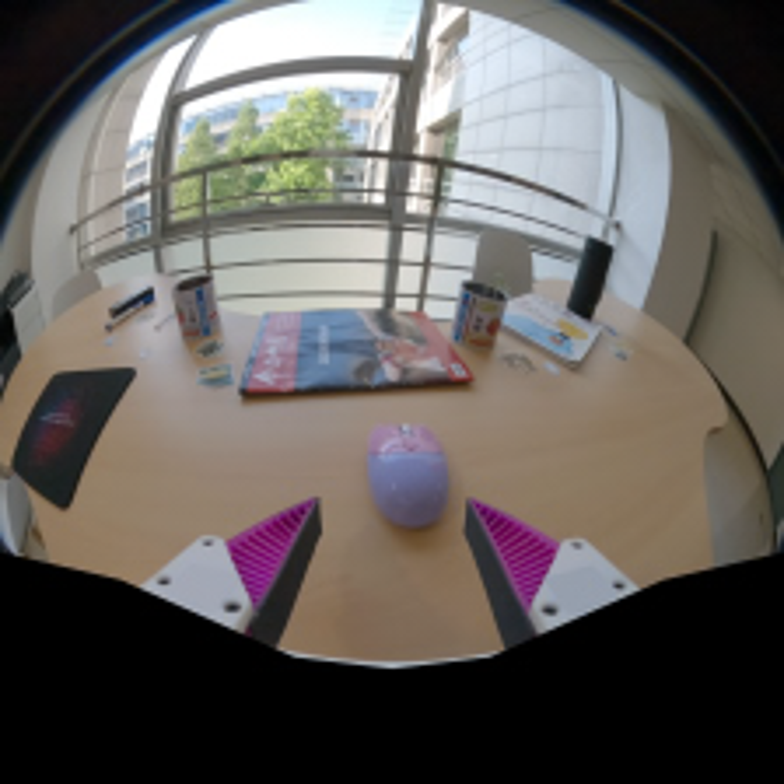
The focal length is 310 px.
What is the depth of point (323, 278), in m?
1.709
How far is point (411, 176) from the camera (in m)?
1.358
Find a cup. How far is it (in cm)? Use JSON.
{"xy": [481, 306], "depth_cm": 40.5}
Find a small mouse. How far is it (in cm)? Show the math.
Position in the image: (407, 467)
Opposite edges: (372, 476), (446, 476)
Size in the image = 446 − 372 = 74 px
Actual size ≈ 5.6 cm
Distance from the camera = focal length × actual size / size in the image = 310 × 5.6 / 74 = 23.5 cm
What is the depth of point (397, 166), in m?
1.310
